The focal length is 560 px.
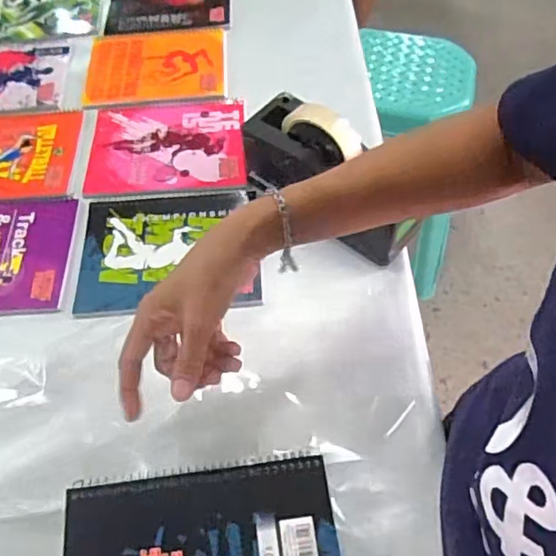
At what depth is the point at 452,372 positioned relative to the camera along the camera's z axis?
1.36 m

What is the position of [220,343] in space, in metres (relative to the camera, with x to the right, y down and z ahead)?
(-0.044, 0.048, 0.433)

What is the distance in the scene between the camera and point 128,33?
793 mm

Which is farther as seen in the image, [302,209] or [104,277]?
[104,277]

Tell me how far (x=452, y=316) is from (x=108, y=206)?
1010 millimetres

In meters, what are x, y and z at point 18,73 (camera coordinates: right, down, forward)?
(-0.364, -0.287, 0.752)

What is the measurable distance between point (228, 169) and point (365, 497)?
37.9cm

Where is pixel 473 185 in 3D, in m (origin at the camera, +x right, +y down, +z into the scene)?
(0.139, -0.068, 0.405)

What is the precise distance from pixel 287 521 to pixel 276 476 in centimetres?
3.1

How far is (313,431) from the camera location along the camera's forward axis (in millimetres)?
514

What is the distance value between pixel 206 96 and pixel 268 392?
403 mm

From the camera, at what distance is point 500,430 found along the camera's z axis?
332mm

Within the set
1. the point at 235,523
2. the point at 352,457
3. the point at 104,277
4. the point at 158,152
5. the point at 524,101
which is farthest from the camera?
the point at 158,152

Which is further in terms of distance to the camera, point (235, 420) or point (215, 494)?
point (235, 420)

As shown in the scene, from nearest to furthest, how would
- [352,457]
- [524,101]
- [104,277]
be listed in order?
[524,101] < [352,457] < [104,277]

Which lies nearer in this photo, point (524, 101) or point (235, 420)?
point (524, 101)

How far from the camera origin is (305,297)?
1.922ft

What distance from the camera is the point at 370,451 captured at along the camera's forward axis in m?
0.50

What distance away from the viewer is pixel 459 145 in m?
0.40

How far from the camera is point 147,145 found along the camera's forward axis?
0.68m

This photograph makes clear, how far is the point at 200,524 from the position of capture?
0.42 metres

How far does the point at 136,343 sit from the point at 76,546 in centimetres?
15.3

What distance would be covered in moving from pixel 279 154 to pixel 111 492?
0.35 metres
